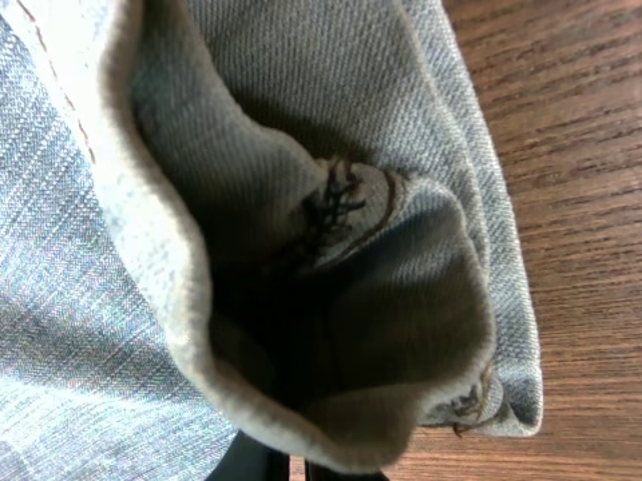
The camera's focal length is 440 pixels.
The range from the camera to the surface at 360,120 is 6.3 centimetres.
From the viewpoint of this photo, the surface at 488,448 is 10.0 centimetres away.
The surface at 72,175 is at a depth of 7.6 centimetres.
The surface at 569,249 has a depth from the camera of 6.9 centimetres.
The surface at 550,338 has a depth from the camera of 7.9 centimetres.
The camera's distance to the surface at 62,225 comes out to 8.3 centimetres.
